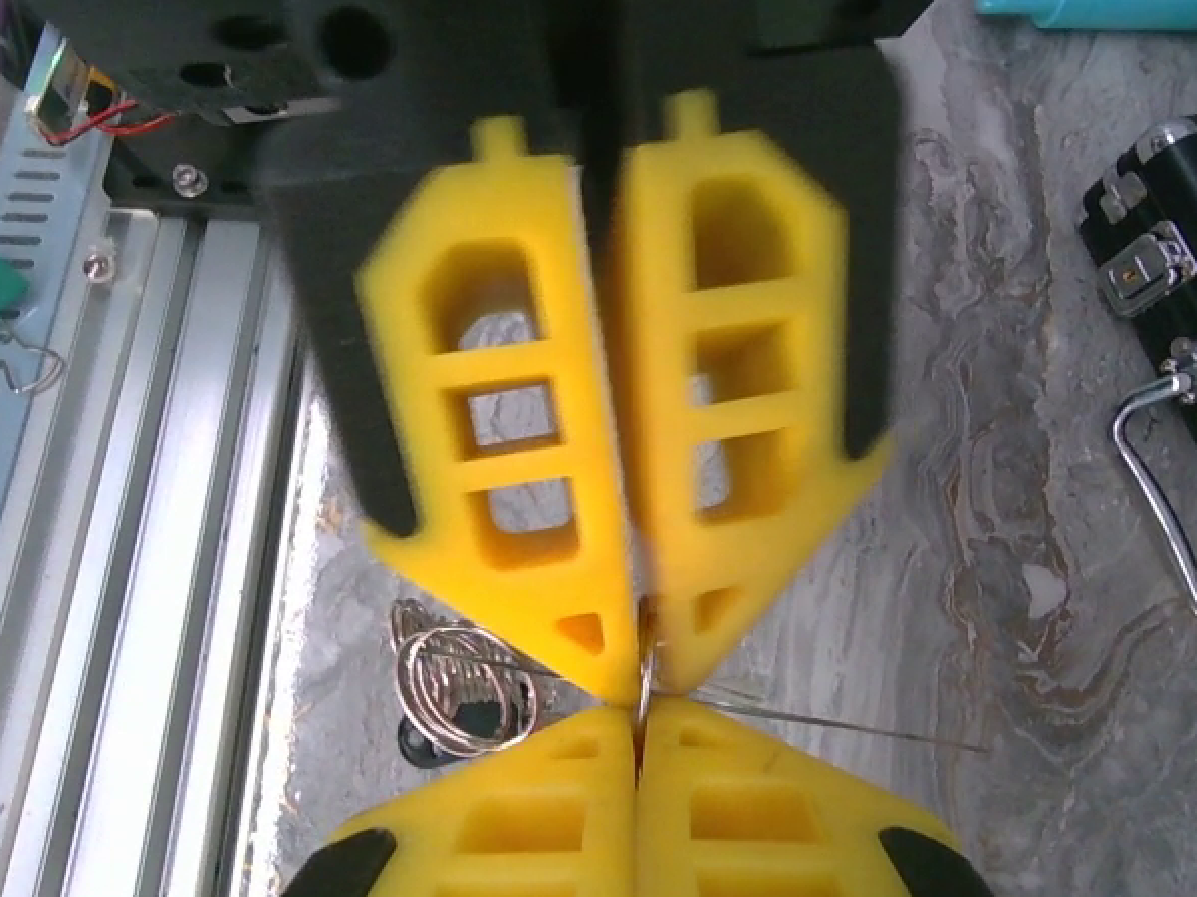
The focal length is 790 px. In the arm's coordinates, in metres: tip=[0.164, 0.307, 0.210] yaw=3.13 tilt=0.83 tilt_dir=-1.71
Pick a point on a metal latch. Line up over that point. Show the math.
Metal latch: pixel (1157, 259)
Going straight down, the gripper lands at: (561, 755)
Error right in the image ≈ 0.237 m
Error up in the image ≈ 0.184 m
Image right, in the arm's axes = (cos(yaw), sin(yaw)) = (cos(3.13), sin(3.13)) = (-1.000, 0.012)
Image up, in the arm's axes = (-sin(yaw), cos(yaw)) = (-0.012, -1.000)
Move = error right * image right + error up * image up = 0.237 * (-1.000, 0.012) + 0.184 * (-0.012, -1.000) = (-0.239, -0.181) m
New position = tip + move = (0.164, 0.307) + (-0.239, -0.181) = (-0.075, 0.126) m
Distance to move = sqrt((-0.239)^2 + (-0.181)^2) = 0.300 m
Lined up already (within 0.02 m)? 0.300 >= 0.02, so no
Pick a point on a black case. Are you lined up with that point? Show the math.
Black case: pixel (1175, 213)
Going straight down, the gripper lands at: (561, 755)
Error right in the image ≈ 0.240 m
Error up in the image ≈ 0.198 m
Image right, in the arm's axes = (cos(yaw), sin(yaw)) = (cos(3.13), sin(3.13)) = (-1.000, 0.012)
Image up, in the arm's axes = (-sin(yaw), cos(yaw)) = (-0.012, -1.000)
Move = error right * image right + error up * image up = 0.240 * (-1.000, 0.012) + 0.198 * (-0.012, -1.000) = (-0.242, -0.195) m
New position = tip + move = (0.164, 0.307) + (-0.242, -0.195) = (-0.078, 0.112) m
Distance to move = sqrt((-0.242)^2 + (-0.195)^2) = 0.311 m
Lined up (within 0.02 m)? 0.311 >= 0.02, so no
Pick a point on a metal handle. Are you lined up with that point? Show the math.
Metal handle: pixel (1175, 386)
Going straight down, the gripper lands at: (561, 755)
Error right in the image ≈ 0.244 m
Error up in the image ≈ 0.135 m
Image right, in the arm's axes = (cos(yaw), sin(yaw)) = (cos(3.13), sin(3.13)) = (-1.000, 0.012)
Image up, in the arm's axes = (-sin(yaw), cos(yaw)) = (-0.012, -1.000)
Move = error right * image right + error up * image up = 0.244 * (-1.000, 0.012) + 0.135 * (-0.012, -1.000) = (-0.246, -0.132) m
New position = tip + move = (0.164, 0.307) + (-0.246, -0.132) = (-0.082, 0.175) m
Distance to move = sqrt((-0.246)^2 + (-0.132)^2) = 0.279 m
Lined up (within 0.02 m)? 0.279 >= 0.02, so no
